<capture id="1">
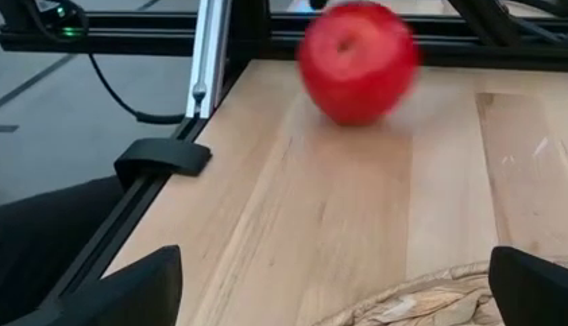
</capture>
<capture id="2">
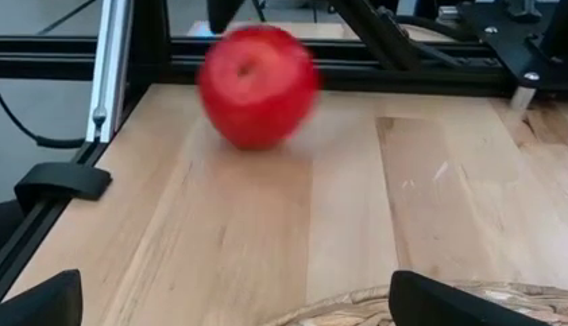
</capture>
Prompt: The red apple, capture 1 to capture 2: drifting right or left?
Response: Left.

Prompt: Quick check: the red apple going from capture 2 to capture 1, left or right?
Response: Right.

